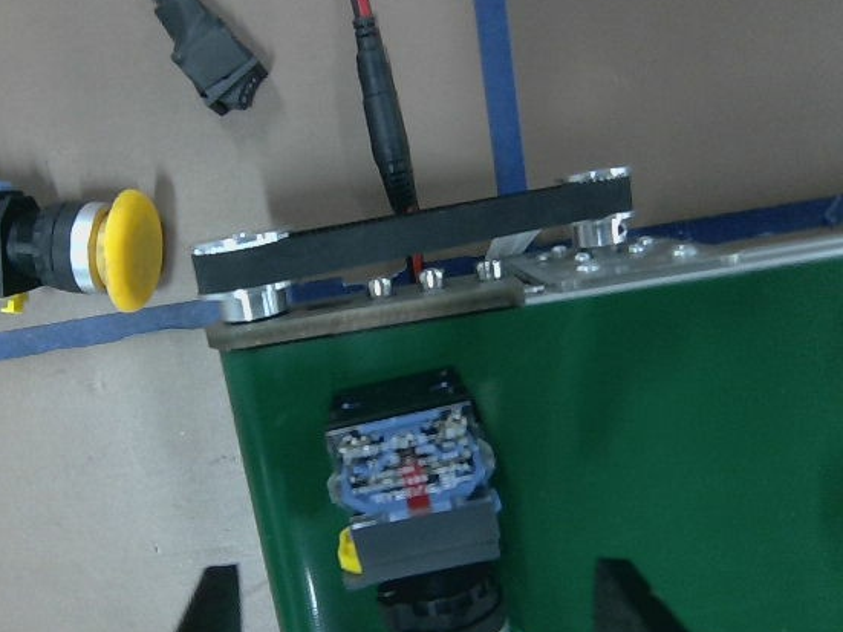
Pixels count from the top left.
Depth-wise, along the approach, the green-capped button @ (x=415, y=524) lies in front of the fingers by 1 cm.
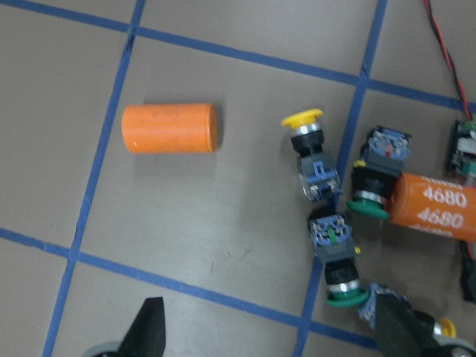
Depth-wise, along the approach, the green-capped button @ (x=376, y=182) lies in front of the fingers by 15 cm.
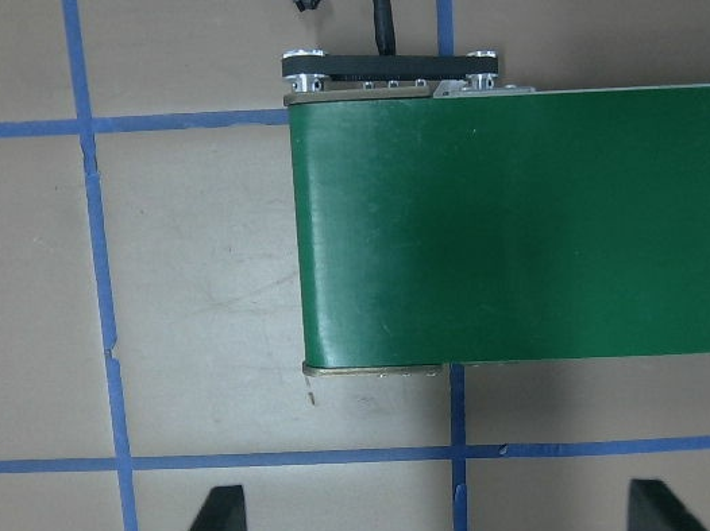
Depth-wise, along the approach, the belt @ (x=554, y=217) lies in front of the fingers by 20 cm.
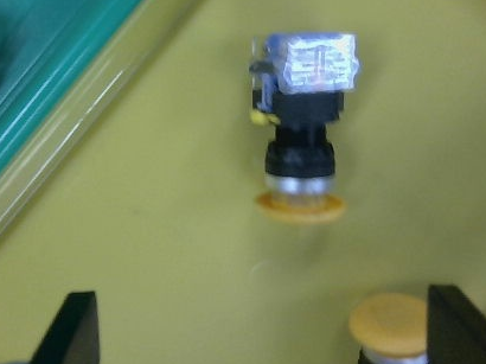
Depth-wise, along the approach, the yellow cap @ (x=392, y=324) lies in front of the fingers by 7 cm.
